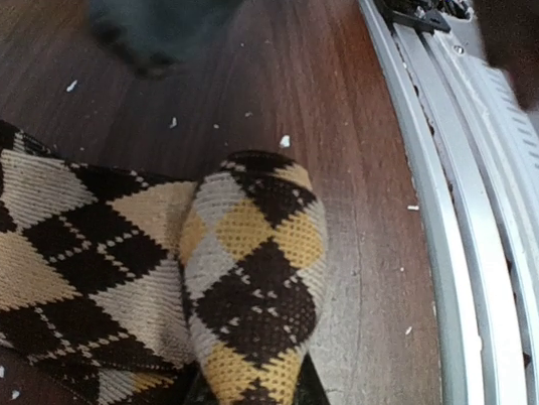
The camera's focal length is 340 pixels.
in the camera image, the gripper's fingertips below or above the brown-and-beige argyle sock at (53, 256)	below
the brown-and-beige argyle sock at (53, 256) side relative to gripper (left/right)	left
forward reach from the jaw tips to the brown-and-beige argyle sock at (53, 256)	1.5 centimeters
